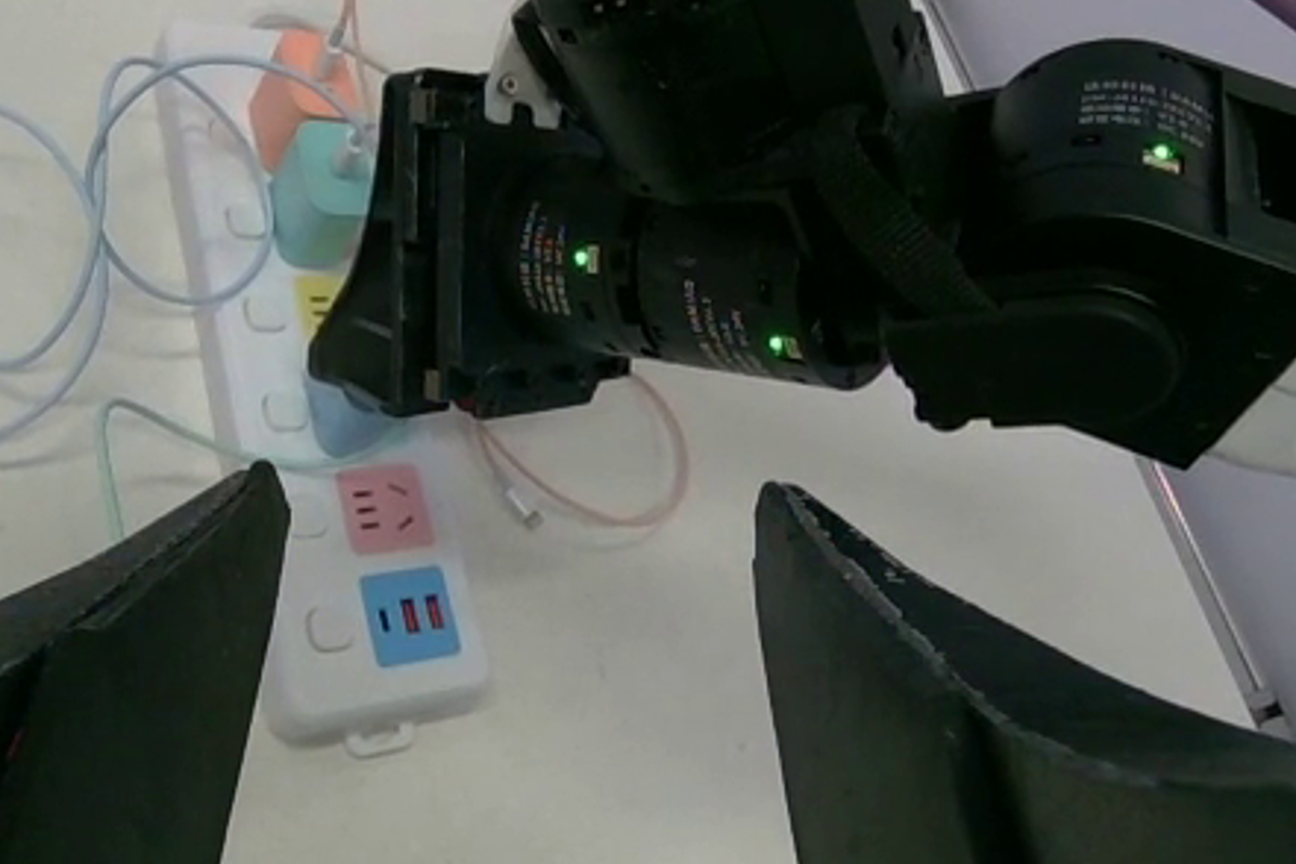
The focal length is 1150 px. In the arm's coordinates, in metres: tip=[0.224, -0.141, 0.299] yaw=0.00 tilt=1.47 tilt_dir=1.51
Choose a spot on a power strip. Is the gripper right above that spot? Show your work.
Power strip: at (374, 653)
Where the gripper would land: (78, 844)
Offset right in the image ≈ 0.080 m
Offset up in the image ≈ 0.068 m
Image right, in the arm's axes = (cos(yaw), sin(yaw)) = (cos(0.00), sin(0.00)) = (1.000, 0.000)
Image up, in the arm's axes = (-sin(yaw), cos(yaw)) = (0.000, 1.000)
Move = offset right × image right + offset up × image up = 0.080 × (1.000, 0.000) + 0.068 × (0.000, 1.000) = (0.080, 0.068) m
Target = tip + move = (0.224, -0.141) + (0.080, 0.068) = (0.304, -0.073) m
Distance to move = √(0.080² + 0.068²) = 0.105 m
Lined up (within 0.02 m)? 0.105 ≥ 0.02, so no
